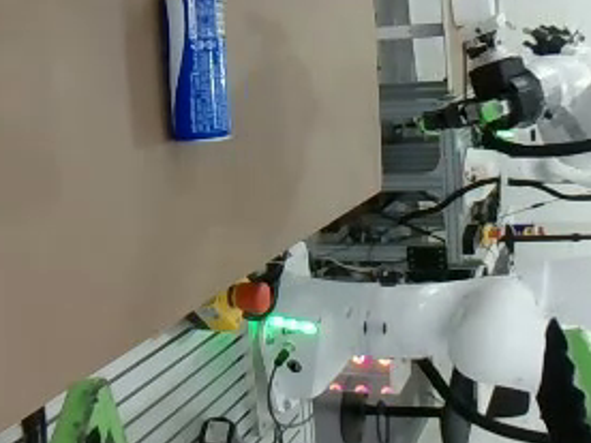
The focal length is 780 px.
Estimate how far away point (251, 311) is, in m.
0.966
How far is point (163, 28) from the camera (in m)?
0.661
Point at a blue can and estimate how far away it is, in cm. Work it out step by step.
Location: (193, 11)
Edge pixels: (168, 65), (226, 62)
Span in pixels = sqrt((226 - 168)^2 + (65 - 62)^2) = 58 px
True span ≈ 5.0 cm
Distance from the camera = focal length * true span / span in pixels = 780 * 5.0 / 58 = 67.2 cm
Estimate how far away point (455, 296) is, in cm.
108.8
